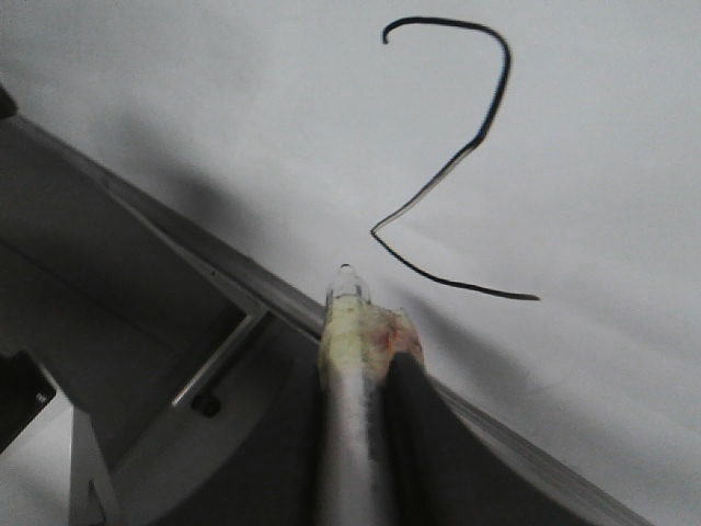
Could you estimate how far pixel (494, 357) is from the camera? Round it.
23 centimeters
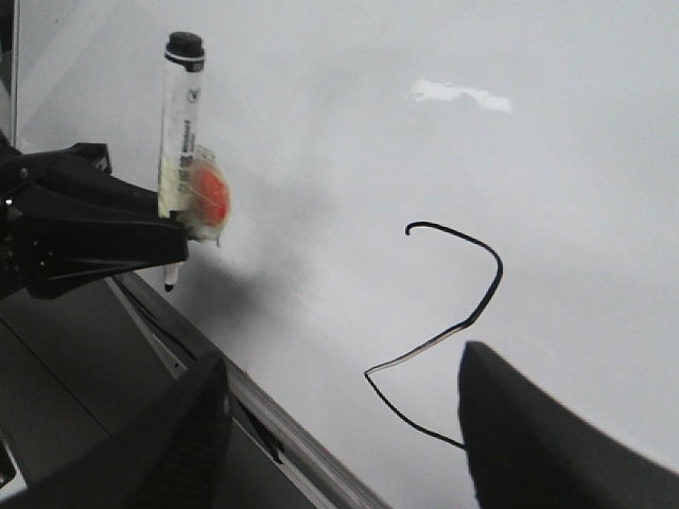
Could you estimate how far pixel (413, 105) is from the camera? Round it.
26 centimeters
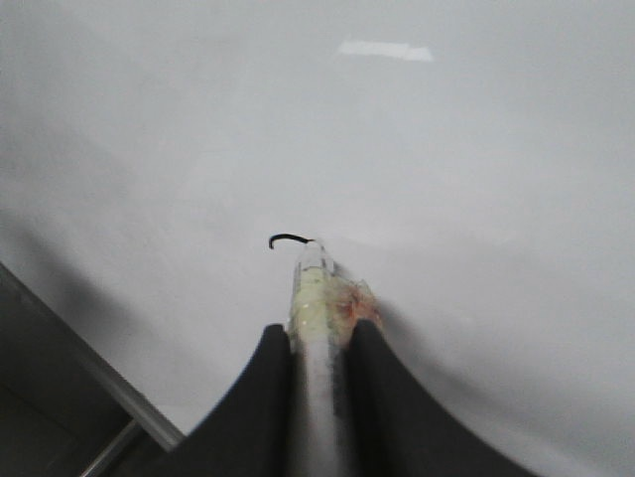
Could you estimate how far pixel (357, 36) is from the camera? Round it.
17 centimeters
